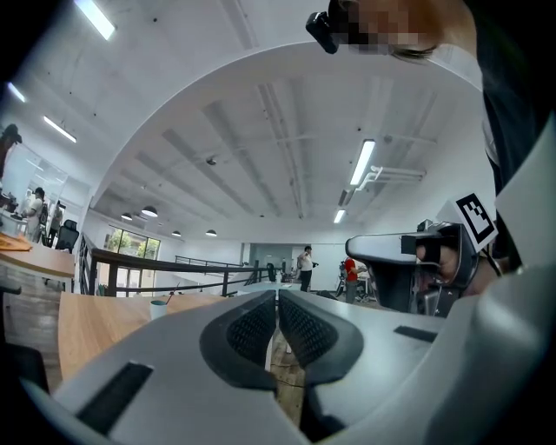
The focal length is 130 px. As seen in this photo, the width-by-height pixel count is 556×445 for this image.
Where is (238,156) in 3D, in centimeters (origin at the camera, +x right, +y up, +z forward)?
(-103.5, 171.5, 310.5)

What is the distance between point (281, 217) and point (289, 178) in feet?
11.56

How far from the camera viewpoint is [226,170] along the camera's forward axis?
394.1cm

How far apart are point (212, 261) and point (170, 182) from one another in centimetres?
463.7

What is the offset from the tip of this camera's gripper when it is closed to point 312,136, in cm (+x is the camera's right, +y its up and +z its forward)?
(64.8, 174.0, 214.5)

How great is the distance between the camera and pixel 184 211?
645.3cm

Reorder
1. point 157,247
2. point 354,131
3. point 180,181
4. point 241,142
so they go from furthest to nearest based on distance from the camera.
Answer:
1. point 157,247
2. point 180,181
3. point 241,142
4. point 354,131

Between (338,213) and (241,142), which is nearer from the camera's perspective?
(241,142)

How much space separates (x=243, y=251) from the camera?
697.1 cm

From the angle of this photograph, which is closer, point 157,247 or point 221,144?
point 221,144

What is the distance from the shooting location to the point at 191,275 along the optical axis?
7265mm

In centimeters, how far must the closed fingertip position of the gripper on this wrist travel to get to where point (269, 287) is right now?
229.4

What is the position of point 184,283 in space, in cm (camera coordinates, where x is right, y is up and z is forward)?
(-642.5, -414.8, 741.1)

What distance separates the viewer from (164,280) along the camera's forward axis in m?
6.57

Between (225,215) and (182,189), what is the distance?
289.9 cm

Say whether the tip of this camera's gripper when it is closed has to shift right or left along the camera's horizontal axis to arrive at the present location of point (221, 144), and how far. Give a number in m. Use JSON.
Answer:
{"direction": "left", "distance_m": 1.407}

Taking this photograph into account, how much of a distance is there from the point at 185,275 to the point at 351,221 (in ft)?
34.56

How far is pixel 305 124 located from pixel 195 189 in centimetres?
488.3

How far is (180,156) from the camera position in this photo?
10.293ft

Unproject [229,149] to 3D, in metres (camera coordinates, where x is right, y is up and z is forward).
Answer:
(-1.172, 1.786, 2.811)

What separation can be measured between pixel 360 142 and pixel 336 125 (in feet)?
2.25

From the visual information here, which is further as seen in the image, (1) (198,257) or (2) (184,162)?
(1) (198,257)

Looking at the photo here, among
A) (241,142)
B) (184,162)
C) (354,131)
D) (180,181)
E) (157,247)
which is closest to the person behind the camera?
(354,131)

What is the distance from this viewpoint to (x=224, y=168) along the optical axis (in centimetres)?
381.2

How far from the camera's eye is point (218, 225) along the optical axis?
7.43m

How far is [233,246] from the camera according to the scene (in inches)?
274.47

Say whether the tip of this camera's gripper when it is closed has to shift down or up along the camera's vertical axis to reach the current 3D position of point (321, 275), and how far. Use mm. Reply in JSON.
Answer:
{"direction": "down", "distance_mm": 2473}
